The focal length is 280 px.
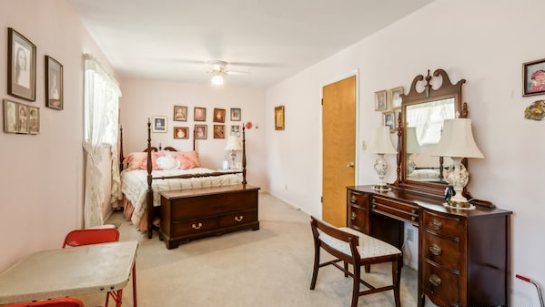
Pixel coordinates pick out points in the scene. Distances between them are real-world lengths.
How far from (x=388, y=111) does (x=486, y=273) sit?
1.71 m

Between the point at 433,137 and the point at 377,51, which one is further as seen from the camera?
the point at 377,51

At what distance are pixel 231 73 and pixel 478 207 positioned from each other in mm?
4092

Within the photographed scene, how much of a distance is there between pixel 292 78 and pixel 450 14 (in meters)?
3.12

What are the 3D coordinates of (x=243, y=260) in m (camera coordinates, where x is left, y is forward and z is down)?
(0.31, 2.95, 1.12)

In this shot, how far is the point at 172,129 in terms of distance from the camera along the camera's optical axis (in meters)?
5.75

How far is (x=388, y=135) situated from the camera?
9.18 ft

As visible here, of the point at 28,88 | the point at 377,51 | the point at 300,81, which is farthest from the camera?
the point at 300,81

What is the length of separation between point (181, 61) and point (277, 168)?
2.82 meters

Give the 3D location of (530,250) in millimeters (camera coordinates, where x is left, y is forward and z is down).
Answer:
(-1706, 1832, 637)

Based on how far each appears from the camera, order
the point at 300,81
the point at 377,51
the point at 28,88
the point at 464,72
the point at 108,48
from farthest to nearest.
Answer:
the point at 300,81 → the point at 108,48 → the point at 377,51 → the point at 464,72 → the point at 28,88

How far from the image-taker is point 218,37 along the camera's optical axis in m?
3.32

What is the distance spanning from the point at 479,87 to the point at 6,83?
10.1 ft

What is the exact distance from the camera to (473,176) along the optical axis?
7.09ft

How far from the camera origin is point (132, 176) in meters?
4.30

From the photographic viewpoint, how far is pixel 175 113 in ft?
18.9

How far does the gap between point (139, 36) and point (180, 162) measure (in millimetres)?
2443

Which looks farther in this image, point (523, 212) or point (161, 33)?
point (161, 33)

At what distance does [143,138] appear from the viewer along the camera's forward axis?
556 cm

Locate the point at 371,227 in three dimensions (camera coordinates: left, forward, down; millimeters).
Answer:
(-920, 2586, 683)

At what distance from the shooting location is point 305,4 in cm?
254

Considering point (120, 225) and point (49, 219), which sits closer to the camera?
point (49, 219)

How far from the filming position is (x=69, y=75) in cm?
258
